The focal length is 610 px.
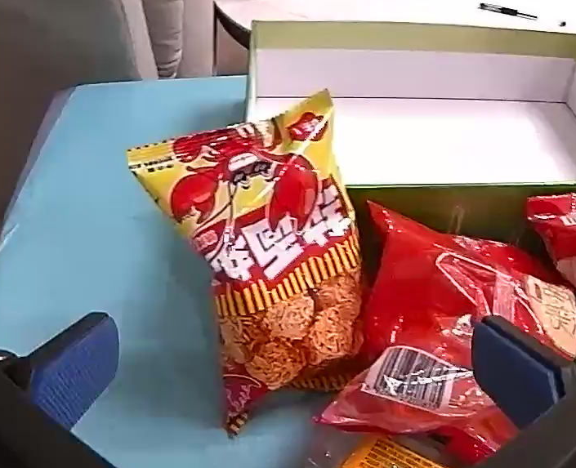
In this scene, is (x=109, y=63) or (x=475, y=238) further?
(x=109, y=63)

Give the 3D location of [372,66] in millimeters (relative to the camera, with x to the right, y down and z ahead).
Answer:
(65, -127, 452)

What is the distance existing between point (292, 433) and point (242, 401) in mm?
30

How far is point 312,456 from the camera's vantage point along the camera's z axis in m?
0.236

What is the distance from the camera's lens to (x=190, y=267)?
342 millimetres

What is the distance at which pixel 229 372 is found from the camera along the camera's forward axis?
10.04 inches

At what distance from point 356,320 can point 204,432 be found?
0.085 m

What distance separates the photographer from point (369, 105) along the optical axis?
1.523 ft

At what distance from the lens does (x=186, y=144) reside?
255 millimetres

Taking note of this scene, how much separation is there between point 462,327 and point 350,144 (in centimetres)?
22.1

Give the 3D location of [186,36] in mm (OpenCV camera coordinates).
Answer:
(-130, -251, 747)

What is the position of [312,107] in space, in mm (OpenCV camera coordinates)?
(11, -55, 265)

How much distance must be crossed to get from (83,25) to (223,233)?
1.003 feet

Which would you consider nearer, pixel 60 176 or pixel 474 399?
pixel 474 399

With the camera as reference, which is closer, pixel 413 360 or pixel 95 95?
pixel 413 360

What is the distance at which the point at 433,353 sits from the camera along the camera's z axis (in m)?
0.227

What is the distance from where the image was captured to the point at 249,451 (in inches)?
10.24

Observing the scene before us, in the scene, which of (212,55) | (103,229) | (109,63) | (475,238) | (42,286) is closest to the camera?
(475,238)

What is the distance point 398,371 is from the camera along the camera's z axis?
22.3 centimetres

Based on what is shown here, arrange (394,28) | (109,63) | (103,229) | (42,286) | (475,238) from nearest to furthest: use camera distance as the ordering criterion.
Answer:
(475,238) → (42,286) → (103,229) → (394,28) → (109,63)

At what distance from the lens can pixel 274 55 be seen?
44.6 cm

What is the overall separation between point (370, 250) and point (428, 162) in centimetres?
15.4

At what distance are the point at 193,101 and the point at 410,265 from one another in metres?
0.284
